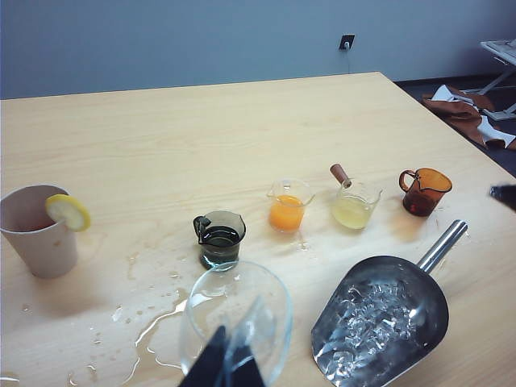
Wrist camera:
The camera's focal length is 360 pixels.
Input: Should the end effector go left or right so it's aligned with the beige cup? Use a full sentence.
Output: To center on the beige cup, the arm must translate left.
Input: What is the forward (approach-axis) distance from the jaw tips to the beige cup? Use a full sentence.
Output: The forward offset of the beige cup from the gripper's fingertips along the gripper's axis is 24.8 cm.
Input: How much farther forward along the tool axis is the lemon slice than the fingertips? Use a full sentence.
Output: For the fingertips to be even with the lemon slice, the arm must advance 26.0 cm.
